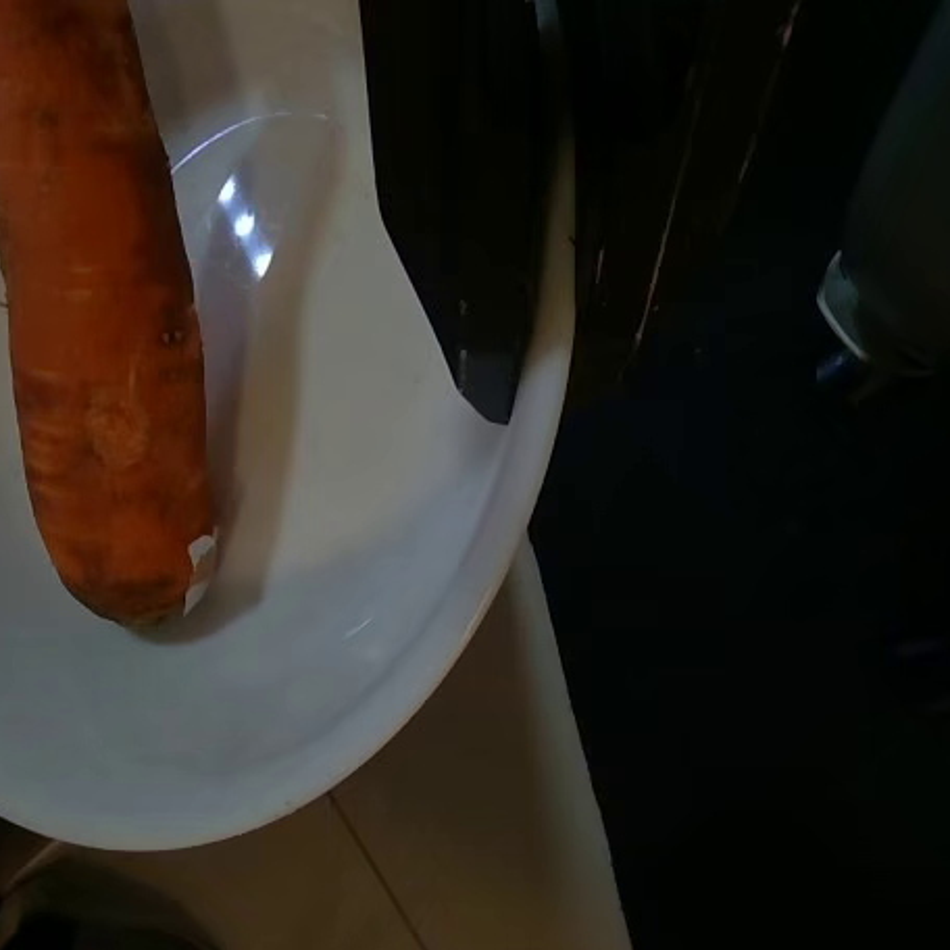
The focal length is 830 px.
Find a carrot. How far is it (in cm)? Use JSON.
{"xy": [86, 313], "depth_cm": 11.9}
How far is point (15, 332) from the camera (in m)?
0.125
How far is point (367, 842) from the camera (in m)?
0.783
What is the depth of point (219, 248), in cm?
15.1
